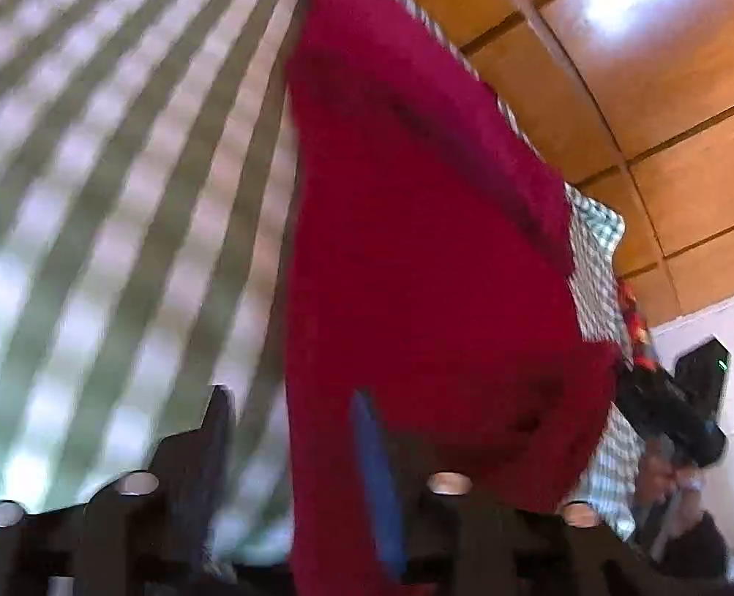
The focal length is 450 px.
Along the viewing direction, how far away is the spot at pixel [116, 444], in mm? Around 127 millimetres
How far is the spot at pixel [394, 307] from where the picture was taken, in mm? Around 243 millimetres
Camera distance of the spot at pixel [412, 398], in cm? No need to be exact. Around 23 centimetres
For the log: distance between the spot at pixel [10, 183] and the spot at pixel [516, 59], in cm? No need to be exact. Around 71 centimetres
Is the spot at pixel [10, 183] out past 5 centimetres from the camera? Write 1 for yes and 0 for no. 1
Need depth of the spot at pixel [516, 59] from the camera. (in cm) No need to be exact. Around 62 centimetres
